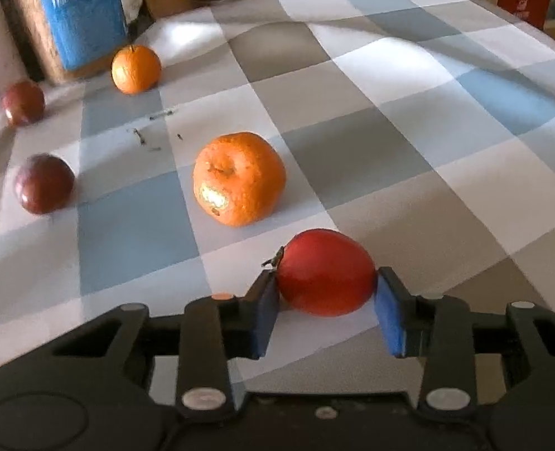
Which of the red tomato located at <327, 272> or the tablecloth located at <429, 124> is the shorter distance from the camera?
Of the red tomato located at <327, 272> and the tablecloth located at <429, 124>, nearest the camera position is the red tomato.
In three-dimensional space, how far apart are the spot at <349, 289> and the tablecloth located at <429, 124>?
Between the spot at <349, 289> and the tablecloth located at <429, 124>, the distance is 14.5 centimetres.
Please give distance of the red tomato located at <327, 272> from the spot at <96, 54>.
Between the red tomato located at <327, 272> and the spot at <96, 54>, the distance is 29.0 centimetres.
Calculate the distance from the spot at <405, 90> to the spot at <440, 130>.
The spot at <405, 90> and the spot at <440, 130> are 4.5 centimetres apart.
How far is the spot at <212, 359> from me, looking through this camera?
In this image, the depth of the spot at <212, 359> is roughly 7.1 centimetres.
